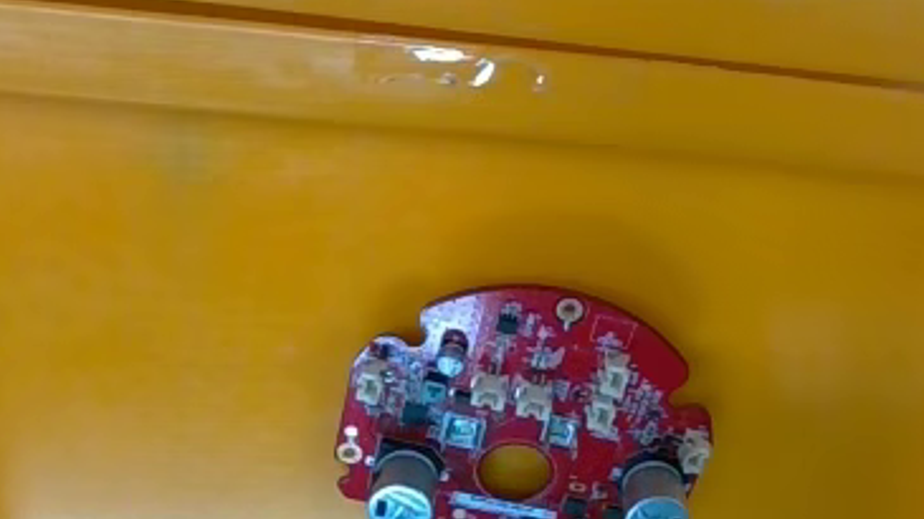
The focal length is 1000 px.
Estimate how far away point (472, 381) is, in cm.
24.0
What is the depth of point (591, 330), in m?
0.235
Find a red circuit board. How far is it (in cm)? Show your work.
Position in the image: (550, 365)
Edge pixels: (340, 431), (710, 431)
Span in pixels = 710 - 340 = 370 px
True span ≈ 9.3 cm
Depth = focal length · true span / span in pixels = 1000 · 9.3 / 370 = 25.1 cm
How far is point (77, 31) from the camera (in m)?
0.158
